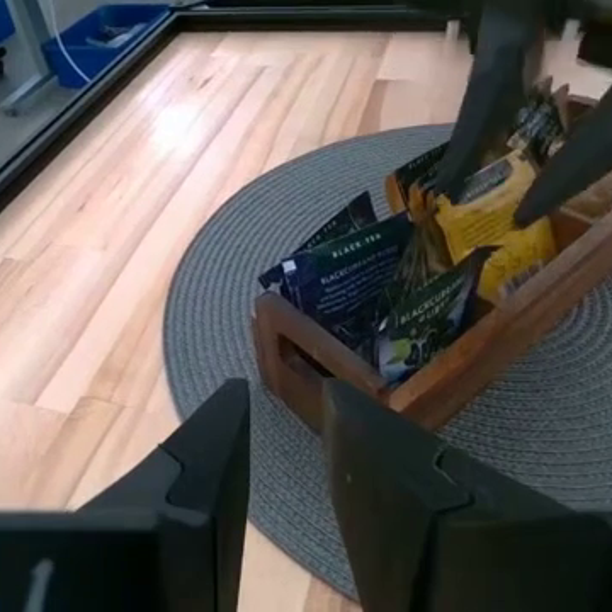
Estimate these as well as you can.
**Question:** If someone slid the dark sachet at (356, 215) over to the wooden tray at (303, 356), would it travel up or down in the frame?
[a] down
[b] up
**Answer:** [a] down

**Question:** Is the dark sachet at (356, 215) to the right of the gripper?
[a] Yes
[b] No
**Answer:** [a] Yes

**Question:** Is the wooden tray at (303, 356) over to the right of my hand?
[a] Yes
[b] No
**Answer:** [a] Yes

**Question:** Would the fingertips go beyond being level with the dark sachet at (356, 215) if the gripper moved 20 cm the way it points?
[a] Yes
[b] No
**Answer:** [a] Yes

